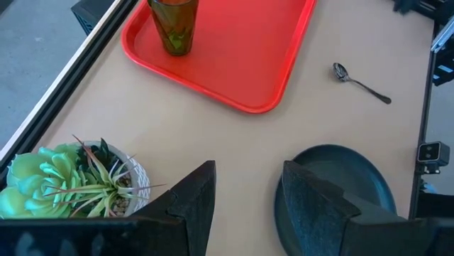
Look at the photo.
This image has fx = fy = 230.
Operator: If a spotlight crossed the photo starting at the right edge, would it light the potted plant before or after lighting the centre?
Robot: After
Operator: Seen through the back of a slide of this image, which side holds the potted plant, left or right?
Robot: Right
